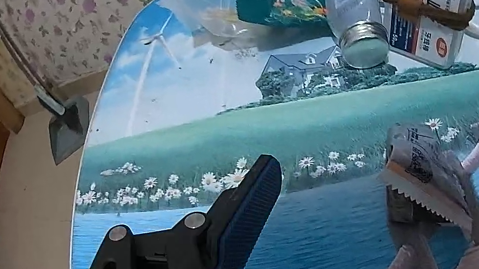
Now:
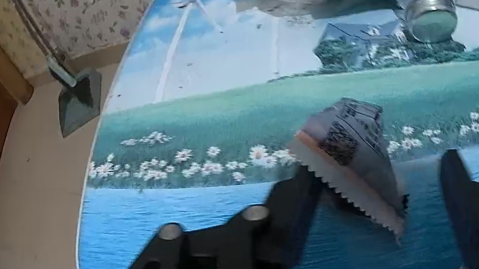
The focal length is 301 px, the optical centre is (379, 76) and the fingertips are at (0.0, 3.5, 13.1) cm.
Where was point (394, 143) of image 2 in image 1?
[321, 168]
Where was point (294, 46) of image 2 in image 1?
[240, 79]
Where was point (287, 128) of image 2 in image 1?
[231, 156]
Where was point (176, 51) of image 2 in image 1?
[143, 87]
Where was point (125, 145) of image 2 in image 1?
[104, 175]
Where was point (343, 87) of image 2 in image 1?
[278, 117]
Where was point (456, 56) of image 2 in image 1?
[386, 80]
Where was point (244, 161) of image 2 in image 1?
[197, 187]
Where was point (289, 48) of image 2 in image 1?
[235, 81]
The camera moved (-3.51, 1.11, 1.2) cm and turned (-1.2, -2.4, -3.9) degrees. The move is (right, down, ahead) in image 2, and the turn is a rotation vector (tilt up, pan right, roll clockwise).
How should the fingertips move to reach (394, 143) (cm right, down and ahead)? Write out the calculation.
Same point in image 1: (321, 168)
Lens distortion: small
Corrected for the turn = (321, 168) rotated by (1.2, 2.4, 3.9) degrees = (328, 157)
Shift in x = 328 − 394 = -66 px
Pixels from centre = 328 − 379 = -51 px
Depth = (focal length × move right − pixels from centre × move ahead) / shift = (301 × (-3.51) − (-51) × 1.2) / (-66) = (-1056.51 − (-61.2)) / (-66) = -995.31 / (-66) = 15.1 cm
Right of the camera = (x − centre x) × depth / focal length = (394 − 379) × 15.1 / 301 = 0.8 cm
Down from the camera = (y − centre y) × depth / focal length = (143 − 76) × 15.1 / 301 = 3.4 cm
From the fingertips = (right, down, depth) − fingertips = (0.8, 3.4, 15.1) − (0.0, 3.5, 13.1) = (0.8, -0.1, 2.0) cm
Would closing now pinch that exact spot? no
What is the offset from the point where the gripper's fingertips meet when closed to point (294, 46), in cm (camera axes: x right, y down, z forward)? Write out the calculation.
Same point in image 1: (240, 79)
Lens distortion: too large to triangulate
Depth ≈ 19.1 cm
Right of the camera ≈ -5.6 cm
Down from the camera ≈ -2.0 cm
From the fingertips = (right, down, depth) − fingertips = (-5.6, -2.0, 19.1) − (0.0, 3.5, 13.1) = (-5.6, -5.5, 6.0) cm
Would closing now pinch that exact spot? no
